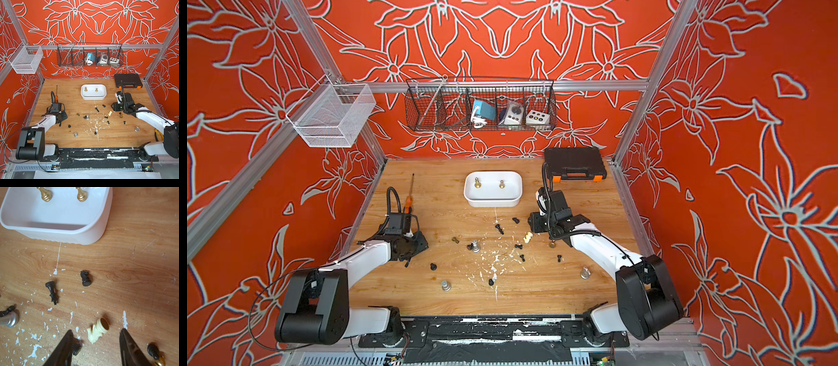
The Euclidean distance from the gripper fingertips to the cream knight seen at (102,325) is 7.9 centimeters.
